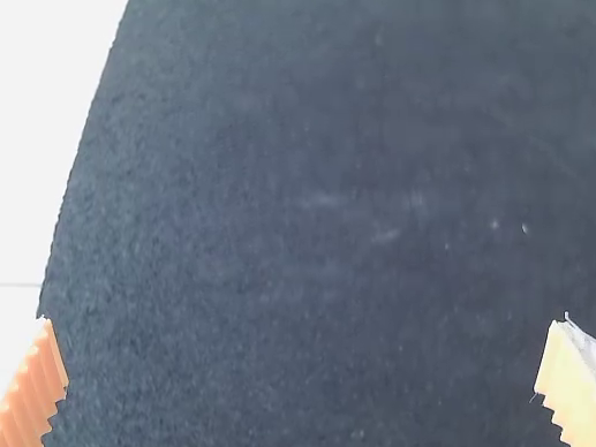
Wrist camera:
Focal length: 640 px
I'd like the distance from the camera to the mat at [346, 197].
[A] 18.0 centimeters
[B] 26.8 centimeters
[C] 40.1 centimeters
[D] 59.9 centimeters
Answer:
C
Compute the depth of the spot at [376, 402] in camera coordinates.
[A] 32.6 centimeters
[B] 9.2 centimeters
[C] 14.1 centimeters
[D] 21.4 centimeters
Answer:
A
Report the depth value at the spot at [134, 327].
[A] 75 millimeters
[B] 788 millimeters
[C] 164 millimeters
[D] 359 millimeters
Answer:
D
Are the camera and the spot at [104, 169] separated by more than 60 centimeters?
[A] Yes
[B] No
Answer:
B
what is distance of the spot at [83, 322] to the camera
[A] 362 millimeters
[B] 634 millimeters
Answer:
A
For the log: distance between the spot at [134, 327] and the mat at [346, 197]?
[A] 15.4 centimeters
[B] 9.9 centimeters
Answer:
A
